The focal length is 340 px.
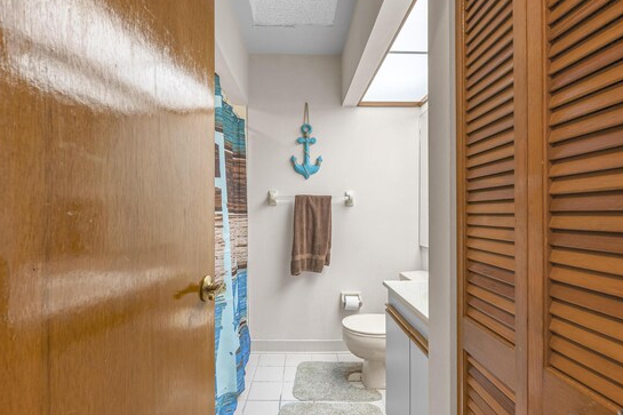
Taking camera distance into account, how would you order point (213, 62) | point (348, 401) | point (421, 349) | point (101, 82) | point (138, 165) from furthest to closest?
point (348, 401) > point (421, 349) > point (213, 62) > point (138, 165) > point (101, 82)

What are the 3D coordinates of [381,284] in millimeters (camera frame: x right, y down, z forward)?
(586, 643, 2861)

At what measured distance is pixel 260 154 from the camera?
2865 mm

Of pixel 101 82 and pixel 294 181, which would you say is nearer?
pixel 101 82

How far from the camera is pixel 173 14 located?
2.50ft

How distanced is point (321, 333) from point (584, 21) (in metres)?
2.73

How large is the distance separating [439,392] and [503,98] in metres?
0.80

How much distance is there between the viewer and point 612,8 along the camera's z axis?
1.45ft

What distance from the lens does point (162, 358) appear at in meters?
0.70

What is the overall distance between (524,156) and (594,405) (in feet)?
1.26

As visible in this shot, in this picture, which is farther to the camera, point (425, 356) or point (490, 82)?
point (425, 356)

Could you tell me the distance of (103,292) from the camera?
526 millimetres

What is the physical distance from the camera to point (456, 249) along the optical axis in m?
0.87

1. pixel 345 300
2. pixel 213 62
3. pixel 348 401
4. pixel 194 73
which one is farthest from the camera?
pixel 345 300

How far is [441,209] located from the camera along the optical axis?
0.97m

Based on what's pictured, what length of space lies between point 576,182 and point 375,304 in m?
2.52

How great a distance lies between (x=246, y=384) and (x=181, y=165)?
6.66 ft

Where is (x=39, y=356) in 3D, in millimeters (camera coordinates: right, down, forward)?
(-324, 177, 409)

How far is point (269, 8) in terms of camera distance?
7.12ft

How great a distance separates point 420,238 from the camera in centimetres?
286

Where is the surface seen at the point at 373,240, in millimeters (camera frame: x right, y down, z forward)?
(526, 283, 2902)

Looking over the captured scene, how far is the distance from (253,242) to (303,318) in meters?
0.76

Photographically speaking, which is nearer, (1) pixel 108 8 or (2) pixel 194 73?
(1) pixel 108 8
